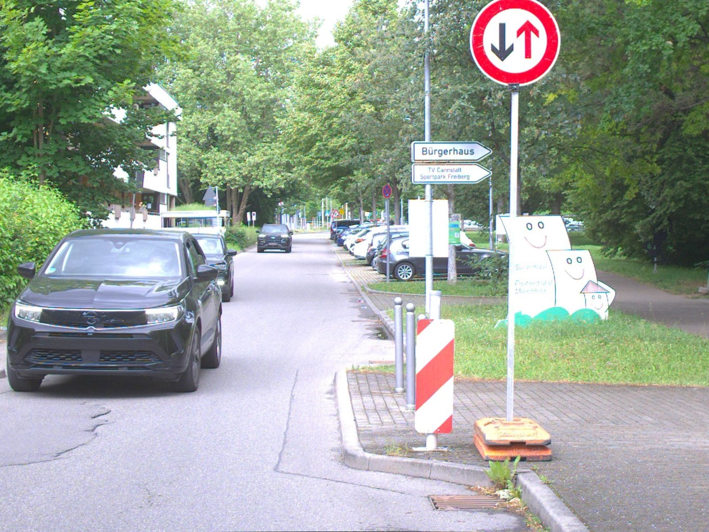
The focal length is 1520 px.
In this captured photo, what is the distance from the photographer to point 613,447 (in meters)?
10.6

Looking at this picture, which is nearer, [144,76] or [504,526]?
[504,526]

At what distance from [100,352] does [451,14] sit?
1429cm

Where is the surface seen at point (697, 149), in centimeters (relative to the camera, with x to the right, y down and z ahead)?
(1080, -365, 4785)

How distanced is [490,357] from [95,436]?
720 cm

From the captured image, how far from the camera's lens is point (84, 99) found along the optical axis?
32284 millimetres

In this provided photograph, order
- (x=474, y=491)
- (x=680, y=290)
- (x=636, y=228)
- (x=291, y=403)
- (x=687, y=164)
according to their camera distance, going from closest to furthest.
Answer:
(x=474, y=491) < (x=291, y=403) < (x=680, y=290) < (x=687, y=164) < (x=636, y=228)

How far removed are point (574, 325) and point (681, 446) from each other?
11.3 metres

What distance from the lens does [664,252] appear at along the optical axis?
54.0 metres

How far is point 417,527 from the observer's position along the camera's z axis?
26.8 feet

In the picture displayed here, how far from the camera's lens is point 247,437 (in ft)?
38.4

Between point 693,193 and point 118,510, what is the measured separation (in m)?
40.5

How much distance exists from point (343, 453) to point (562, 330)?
11936mm

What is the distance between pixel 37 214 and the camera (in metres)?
26.8

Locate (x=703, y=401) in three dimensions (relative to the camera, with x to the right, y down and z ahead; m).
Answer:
(3.46, 1.34, 15.13)

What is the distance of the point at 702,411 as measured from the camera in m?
14.0

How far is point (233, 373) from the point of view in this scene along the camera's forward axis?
17.3 m

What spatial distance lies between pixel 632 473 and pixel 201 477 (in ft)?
8.91

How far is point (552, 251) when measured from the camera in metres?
23.4

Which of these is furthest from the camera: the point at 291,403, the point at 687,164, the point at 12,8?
the point at 687,164

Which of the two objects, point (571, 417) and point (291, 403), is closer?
point (571, 417)

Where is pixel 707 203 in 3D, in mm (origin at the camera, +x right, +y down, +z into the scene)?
(11156, -1949, 48122)
